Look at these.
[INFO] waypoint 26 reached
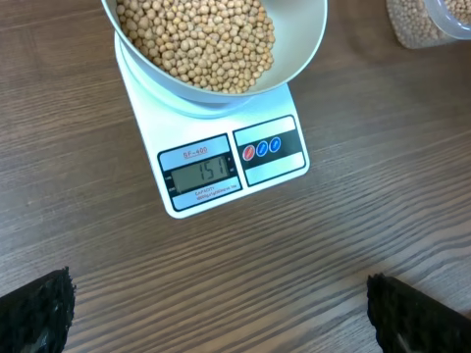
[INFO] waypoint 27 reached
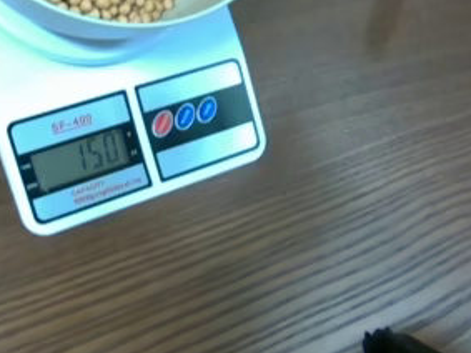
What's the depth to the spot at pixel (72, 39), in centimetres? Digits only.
25.5
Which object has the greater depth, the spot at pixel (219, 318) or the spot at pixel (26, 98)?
spot at pixel (219, 318)
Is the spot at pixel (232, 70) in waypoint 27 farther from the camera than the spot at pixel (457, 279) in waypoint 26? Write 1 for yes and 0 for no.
0
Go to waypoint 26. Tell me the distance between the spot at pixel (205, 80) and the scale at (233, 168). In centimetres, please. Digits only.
8.5
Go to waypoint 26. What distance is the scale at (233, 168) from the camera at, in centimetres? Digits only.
30.0
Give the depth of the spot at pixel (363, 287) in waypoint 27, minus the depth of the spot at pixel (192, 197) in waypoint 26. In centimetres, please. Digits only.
8.9
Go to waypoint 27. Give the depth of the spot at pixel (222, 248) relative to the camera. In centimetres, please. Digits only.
33.2
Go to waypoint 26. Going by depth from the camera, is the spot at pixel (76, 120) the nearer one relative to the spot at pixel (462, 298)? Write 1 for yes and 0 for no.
1
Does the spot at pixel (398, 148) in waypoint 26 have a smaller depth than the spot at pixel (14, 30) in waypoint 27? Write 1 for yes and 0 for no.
0
